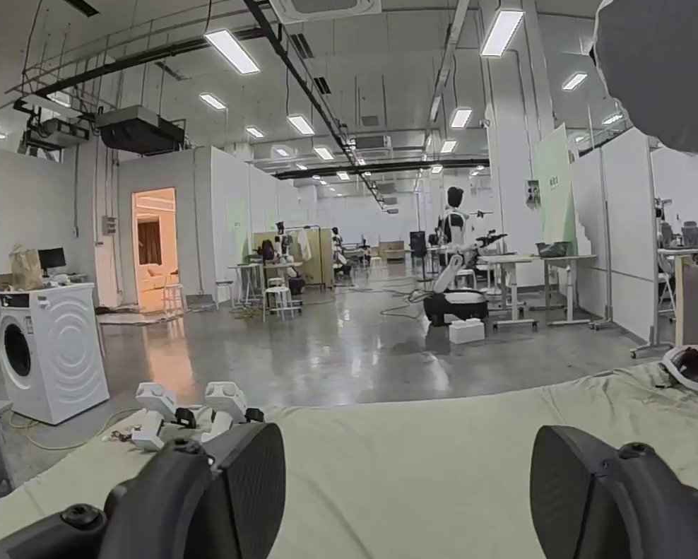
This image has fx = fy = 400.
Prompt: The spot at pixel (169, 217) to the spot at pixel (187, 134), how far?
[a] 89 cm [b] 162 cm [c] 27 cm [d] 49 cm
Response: b

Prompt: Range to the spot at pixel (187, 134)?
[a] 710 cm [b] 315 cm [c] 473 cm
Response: a

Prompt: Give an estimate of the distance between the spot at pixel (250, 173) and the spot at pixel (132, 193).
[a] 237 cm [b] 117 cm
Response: a

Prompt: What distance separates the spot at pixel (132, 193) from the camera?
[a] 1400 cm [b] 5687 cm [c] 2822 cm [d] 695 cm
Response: d

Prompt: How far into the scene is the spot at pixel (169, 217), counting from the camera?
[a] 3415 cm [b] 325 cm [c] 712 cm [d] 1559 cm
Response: c

